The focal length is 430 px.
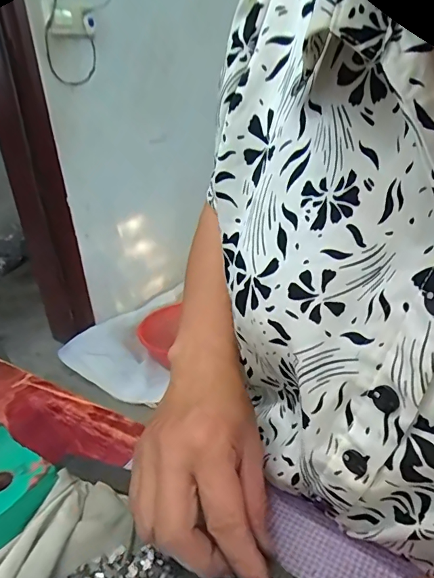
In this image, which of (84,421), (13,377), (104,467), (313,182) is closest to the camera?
(313,182)

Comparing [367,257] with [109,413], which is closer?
[367,257]

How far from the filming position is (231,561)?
0.218 meters

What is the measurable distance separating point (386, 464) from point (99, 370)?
1.458 meters

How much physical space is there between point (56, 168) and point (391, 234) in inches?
59.77

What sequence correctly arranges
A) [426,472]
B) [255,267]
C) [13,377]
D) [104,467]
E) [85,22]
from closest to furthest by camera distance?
[426,472] → [255,267] → [104,467] → [13,377] → [85,22]

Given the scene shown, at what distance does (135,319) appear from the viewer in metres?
1.779

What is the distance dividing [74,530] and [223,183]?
234mm

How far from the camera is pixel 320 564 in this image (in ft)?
0.819

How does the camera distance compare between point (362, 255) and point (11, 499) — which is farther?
point (11, 499)

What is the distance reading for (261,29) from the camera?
25.6cm

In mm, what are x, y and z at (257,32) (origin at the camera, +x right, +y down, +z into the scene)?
(24, -151, 258)

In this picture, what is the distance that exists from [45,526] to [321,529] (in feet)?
0.547

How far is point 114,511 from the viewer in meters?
0.275

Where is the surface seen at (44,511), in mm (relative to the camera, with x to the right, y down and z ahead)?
(-101, 130, 251)

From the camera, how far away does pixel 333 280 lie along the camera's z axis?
0.684 feet

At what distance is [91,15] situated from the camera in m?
1.342

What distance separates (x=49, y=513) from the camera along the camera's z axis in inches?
9.93

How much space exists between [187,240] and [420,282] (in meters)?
1.969

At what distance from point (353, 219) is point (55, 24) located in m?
1.416

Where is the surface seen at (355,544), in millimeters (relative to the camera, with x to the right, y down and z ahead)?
(83, 153, 257)

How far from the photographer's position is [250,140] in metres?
0.268
